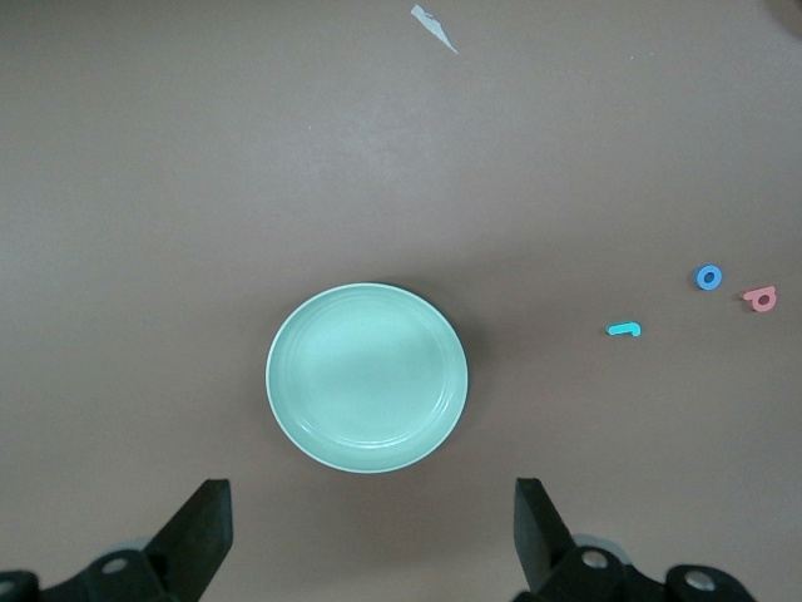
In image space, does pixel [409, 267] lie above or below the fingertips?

above

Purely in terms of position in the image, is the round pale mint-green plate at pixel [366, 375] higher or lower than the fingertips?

higher

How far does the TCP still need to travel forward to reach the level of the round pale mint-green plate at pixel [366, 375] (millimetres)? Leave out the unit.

333

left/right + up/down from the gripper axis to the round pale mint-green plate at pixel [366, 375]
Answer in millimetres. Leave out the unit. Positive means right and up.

(-30, -38)

